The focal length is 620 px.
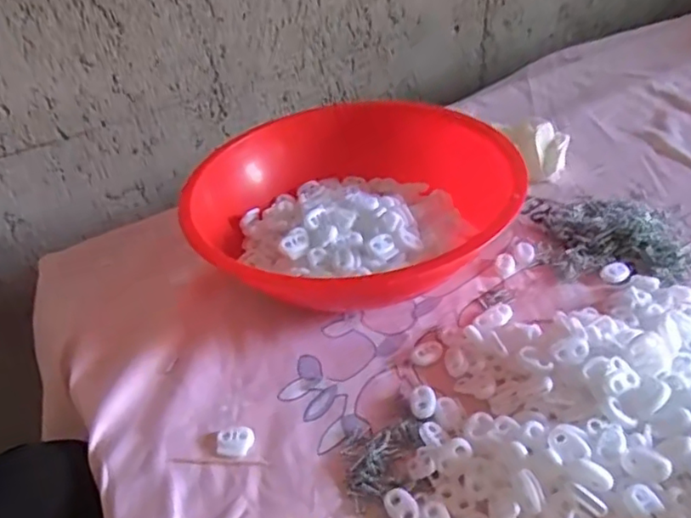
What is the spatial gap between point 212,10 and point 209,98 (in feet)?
0.343

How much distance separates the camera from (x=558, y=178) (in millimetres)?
562

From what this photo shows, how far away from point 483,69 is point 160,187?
1.762 feet

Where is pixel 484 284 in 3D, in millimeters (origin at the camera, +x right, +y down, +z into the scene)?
(105, 20, 464)

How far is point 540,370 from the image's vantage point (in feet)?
1.212

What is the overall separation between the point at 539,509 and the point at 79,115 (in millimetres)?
623

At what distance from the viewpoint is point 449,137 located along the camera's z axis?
51.7 cm

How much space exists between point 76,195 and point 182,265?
314mm

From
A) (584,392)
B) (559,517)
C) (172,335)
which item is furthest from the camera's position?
(172,335)

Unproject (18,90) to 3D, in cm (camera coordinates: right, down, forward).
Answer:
(-34.6, -17.8, 65.0)

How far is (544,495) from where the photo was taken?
31.0 cm

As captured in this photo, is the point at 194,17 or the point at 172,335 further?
the point at 194,17

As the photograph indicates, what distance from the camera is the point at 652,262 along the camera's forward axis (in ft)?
1.503

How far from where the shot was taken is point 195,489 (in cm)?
35.2

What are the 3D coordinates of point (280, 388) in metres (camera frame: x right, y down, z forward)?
(-0.042, 0.085, 0.404)

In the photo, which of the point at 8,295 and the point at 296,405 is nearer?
the point at 296,405

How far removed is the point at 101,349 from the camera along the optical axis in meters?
0.451

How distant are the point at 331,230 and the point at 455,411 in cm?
14.7

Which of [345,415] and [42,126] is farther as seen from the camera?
[42,126]

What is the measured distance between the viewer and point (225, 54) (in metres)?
0.752

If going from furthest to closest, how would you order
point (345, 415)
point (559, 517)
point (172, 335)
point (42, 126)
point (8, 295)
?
point (8, 295) → point (42, 126) → point (172, 335) → point (345, 415) → point (559, 517)

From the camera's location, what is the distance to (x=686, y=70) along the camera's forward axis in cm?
70.2

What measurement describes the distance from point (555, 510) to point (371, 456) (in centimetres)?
10.1
